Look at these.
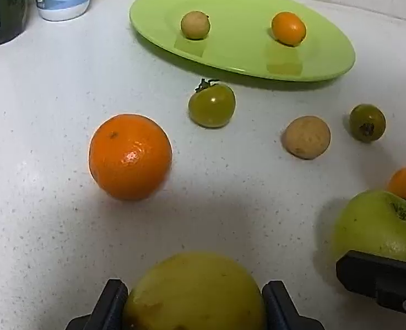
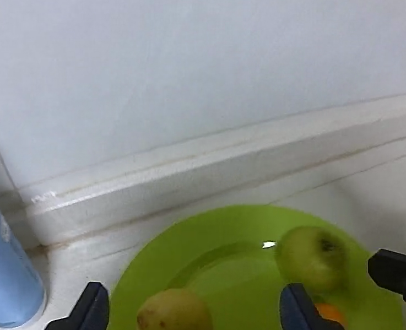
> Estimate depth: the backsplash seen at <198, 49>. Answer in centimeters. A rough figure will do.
25 cm
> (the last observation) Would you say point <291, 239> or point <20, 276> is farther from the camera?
point <291, 239>
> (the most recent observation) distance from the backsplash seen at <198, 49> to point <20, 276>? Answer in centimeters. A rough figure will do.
21 cm
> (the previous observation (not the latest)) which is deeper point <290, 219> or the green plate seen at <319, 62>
the green plate seen at <319, 62>
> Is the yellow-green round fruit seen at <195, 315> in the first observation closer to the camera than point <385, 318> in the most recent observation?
yes
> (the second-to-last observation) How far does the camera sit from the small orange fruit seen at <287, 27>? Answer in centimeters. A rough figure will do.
29 cm
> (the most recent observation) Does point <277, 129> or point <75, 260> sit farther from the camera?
point <277, 129>
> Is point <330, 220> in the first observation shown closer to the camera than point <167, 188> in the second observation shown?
yes
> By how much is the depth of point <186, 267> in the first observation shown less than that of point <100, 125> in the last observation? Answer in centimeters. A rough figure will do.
15 cm
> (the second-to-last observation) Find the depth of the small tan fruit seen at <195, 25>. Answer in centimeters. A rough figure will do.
27 cm
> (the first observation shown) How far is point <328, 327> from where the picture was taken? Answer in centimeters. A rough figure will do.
14 cm
